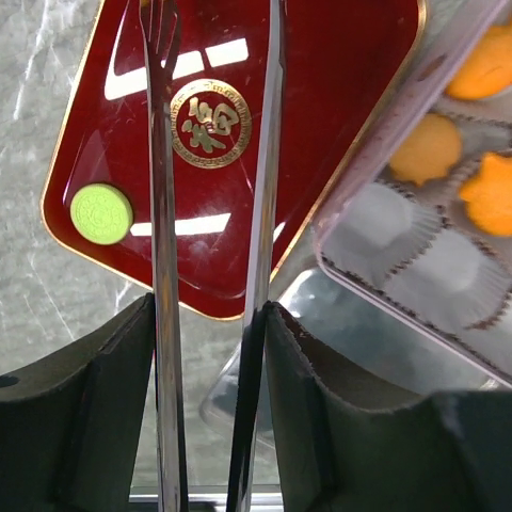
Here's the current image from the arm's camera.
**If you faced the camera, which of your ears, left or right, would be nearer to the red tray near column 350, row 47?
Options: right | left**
left

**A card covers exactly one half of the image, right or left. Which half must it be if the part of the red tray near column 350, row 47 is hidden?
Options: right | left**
right

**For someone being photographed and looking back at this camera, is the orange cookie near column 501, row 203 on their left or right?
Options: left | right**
left

